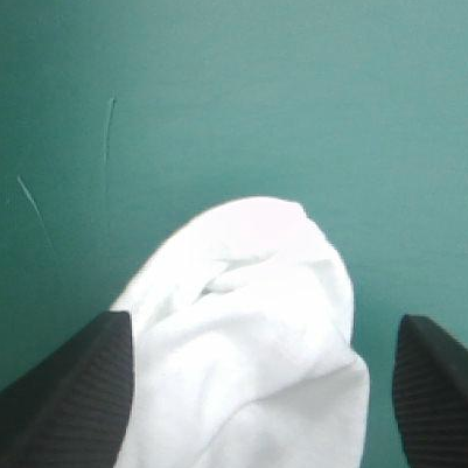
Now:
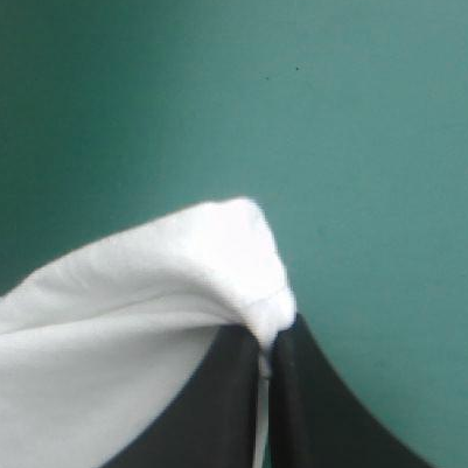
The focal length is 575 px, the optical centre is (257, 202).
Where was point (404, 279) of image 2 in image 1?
[152, 112]
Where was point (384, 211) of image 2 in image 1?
[122, 36]
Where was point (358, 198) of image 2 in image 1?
[89, 25]
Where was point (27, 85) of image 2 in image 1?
out of view
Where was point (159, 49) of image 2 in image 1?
out of view
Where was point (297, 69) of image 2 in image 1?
out of view
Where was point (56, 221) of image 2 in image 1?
out of view
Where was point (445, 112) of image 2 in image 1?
out of view
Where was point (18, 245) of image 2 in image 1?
out of view
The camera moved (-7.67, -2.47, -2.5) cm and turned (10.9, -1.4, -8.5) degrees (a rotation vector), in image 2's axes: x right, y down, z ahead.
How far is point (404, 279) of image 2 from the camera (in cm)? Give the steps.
Match in image 1: (152, 112)
Lens distortion: small
Without the rotation = (152, 112) rotated by (-10.9, 1.4, 8.5) degrees = (174, 209)
Disparity in x = 174 − 404 = -230 px
Pixels from centre = 174 − 257 = -83 px
Depth = (focal length × move right − pixels from centre × move ahead) ÷ disparity = (575 × (-7.67) − (-83) × (-2.5)) ÷ (-230) = (-4410.25 − 207.5) ÷ (-230) = -4617.75 ÷ (-230) = 20.1 cm
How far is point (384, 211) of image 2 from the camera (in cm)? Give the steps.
Match in image 1: (122, 36)
Lens distortion: small
Without the rotation = (122, 36) rotated by (-10.9, 1.4, 8.5) degrees = (159, 134)
Disparity in x = 159 − 384 = -225 px
Pixels from centre = 159 − 257 = -98 px
Depth = (focal length × move right − pixels from centre × move ahead) ÷ disparity = (575 × (-7.67) − (-98) × (-2.5)) ÷ (-225) = (-4410.25 − 245) ÷ (-225) = -4655.25 ÷ (-225) = 20.7 cm
